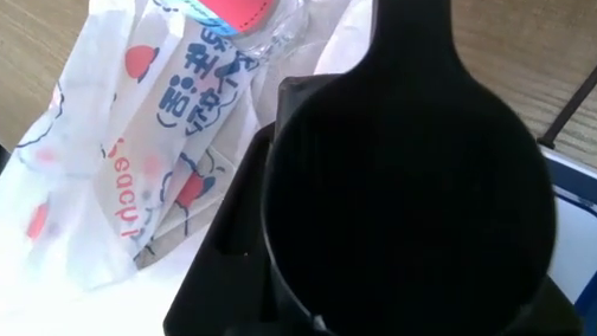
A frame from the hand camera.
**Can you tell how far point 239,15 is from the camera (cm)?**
Around 21 centimetres.

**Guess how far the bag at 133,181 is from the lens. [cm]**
Around 29 centimetres.

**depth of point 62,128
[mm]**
Around 271 millimetres.

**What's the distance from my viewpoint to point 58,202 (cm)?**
Around 26 centimetres.

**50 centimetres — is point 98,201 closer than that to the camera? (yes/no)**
Yes.

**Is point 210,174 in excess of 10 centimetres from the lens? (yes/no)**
Yes.

